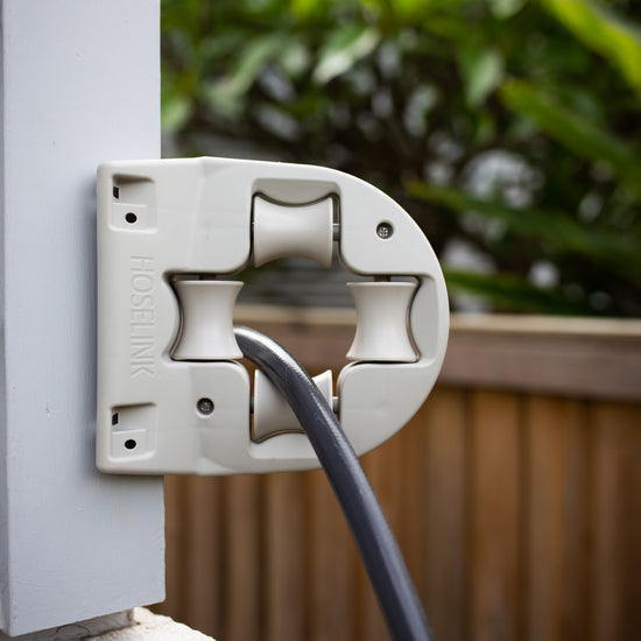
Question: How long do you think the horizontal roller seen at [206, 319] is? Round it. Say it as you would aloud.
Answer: Four centimetres.

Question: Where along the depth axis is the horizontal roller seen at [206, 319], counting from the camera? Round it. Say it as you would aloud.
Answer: Sixty-one centimetres.

